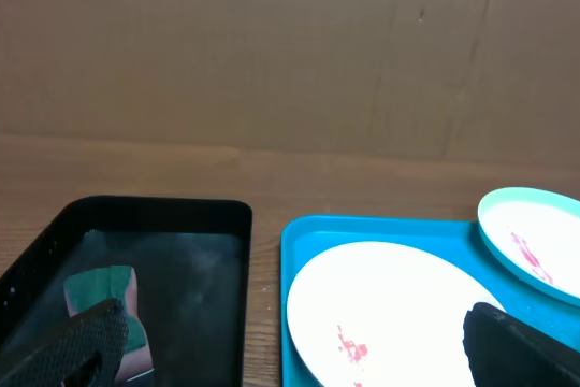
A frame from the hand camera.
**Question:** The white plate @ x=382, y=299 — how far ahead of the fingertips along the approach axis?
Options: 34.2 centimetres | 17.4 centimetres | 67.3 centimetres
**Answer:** 17.4 centimetres

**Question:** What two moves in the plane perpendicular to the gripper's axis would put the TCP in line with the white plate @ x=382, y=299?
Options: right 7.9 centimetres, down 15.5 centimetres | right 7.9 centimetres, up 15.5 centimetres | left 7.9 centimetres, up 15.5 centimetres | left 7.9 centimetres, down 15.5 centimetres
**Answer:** right 7.9 centimetres, down 15.5 centimetres

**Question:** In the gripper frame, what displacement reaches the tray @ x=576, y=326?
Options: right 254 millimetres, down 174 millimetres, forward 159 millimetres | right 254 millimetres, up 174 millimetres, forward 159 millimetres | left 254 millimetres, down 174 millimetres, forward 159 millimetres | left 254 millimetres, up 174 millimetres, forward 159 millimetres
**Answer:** right 254 millimetres, down 174 millimetres, forward 159 millimetres

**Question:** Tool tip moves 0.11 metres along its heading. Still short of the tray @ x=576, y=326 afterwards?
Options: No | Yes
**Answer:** Yes

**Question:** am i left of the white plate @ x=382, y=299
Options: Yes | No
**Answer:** Yes

